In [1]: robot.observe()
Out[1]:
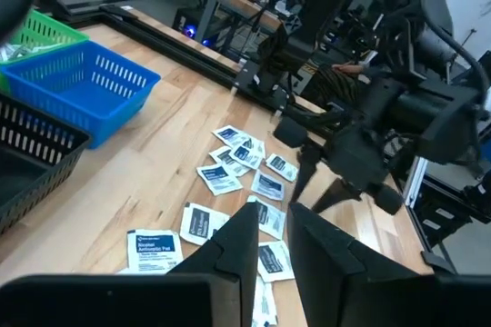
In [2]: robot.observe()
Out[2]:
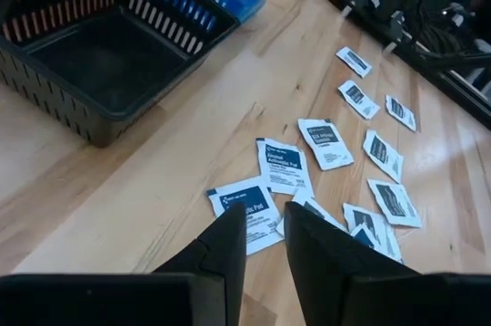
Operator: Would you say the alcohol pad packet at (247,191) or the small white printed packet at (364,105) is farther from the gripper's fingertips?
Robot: the small white printed packet
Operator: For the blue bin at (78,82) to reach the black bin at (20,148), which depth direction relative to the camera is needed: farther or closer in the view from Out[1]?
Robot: closer
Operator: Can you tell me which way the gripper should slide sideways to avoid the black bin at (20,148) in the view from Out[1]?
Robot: right
